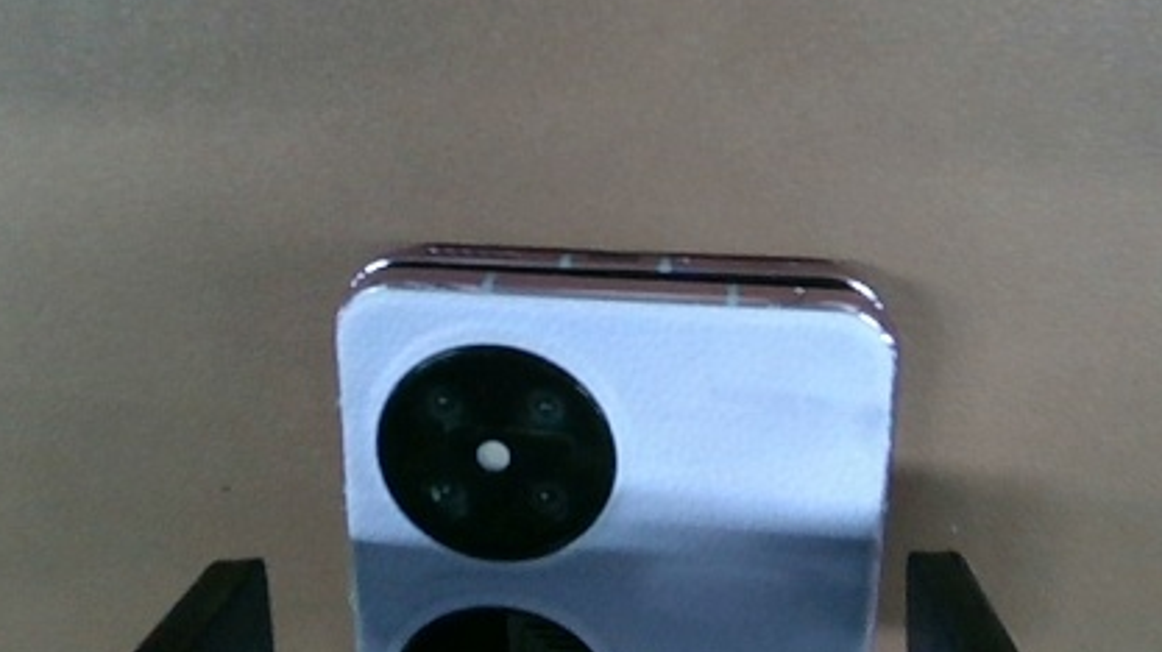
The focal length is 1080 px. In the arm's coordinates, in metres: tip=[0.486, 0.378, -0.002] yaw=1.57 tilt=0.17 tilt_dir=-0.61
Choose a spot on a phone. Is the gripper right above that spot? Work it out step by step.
Phone: at (622, 555)
Spot straight below the gripper: (590, 575)
Error right in the image: about 0.006 m
Error up in the image: about 0.011 m
Image right, in the arm's axes = (cos(yaw), sin(yaw)) = (cos(1.57), sin(1.57)) = (0.001, 1.000)
Image up, in the arm's axes = (-sin(yaw), cos(yaw)) = (-1.000, 0.001)
Move = error right * image right + error up * image up = 0.006 * (0.001, 1.000) + 0.011 * (-1.000, 0.001) = (-0.011, 0.006) m
New position = tip + move = (0.486, 0.378) + (-0.011, 0.006) = (0.475, 0.384) m
Length of the move = sqrt((-0.011)^2 + 0.006^2) = 0.013 m
Lined up (within 0.02 m)? 0.013 < 0.02, so yes
